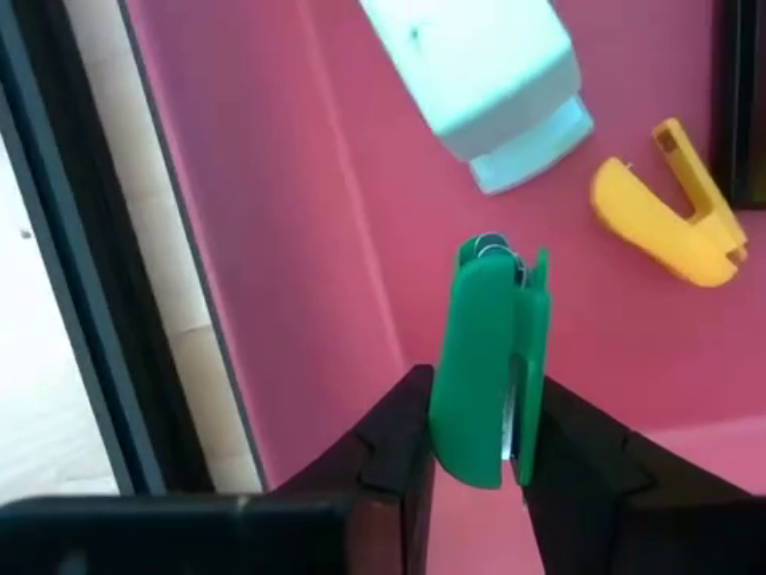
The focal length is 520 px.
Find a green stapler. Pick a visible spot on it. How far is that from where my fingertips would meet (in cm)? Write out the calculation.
Where the fingertips would meet: pixel (470, 383), depth ≈ 11.0 cm
Green stapler: pixel (482, 360), depth ≈ 8.1 cm
Forward = object depth - fingertip depth = 8.1 - 11.0 = -2.9 cm
Right of the fingertips ≈ -0.1 cm
Down from the fingertips ≈ -0.9 cm
Total distance = √(forward² + right² + down²) = √((-2.9)² + (-0.1)² + (-0.9)²) = 3.0 cm
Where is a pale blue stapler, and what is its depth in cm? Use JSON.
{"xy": [482, 72], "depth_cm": 8.9}
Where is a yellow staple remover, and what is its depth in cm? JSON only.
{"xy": [658, 224], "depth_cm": 12.3}
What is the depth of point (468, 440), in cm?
8.2
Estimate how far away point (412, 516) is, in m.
0.07
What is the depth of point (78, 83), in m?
0.17
